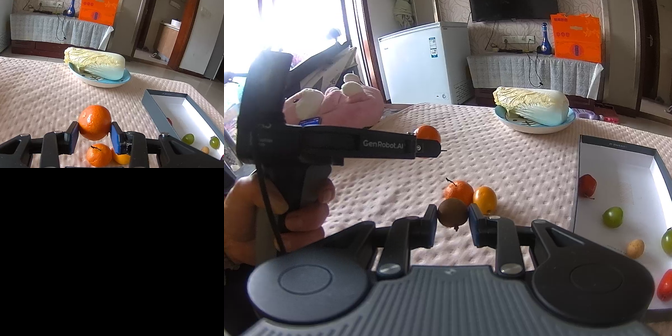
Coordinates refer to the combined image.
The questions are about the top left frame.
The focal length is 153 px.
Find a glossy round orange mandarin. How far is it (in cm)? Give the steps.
Location: (94, 122)
Edge pixels: (92, 105), (98, 140)
Apparent span = √((98 − 92)² + (140 − 105)²) = 36 px
Real span ≈ 3.6 cm
Depth = focal length × real span / apparent span = 153 × 3.6 / 36 = 15.3 cm
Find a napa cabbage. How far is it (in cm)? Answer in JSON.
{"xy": [95, 63], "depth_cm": 45.0}
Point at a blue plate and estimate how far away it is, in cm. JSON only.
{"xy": [115, 84], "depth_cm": 42.7}
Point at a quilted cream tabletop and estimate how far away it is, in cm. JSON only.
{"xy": [14, 94], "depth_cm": 32.6}
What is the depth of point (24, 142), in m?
0.082
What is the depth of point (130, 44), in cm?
217.8
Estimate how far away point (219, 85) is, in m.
2.723
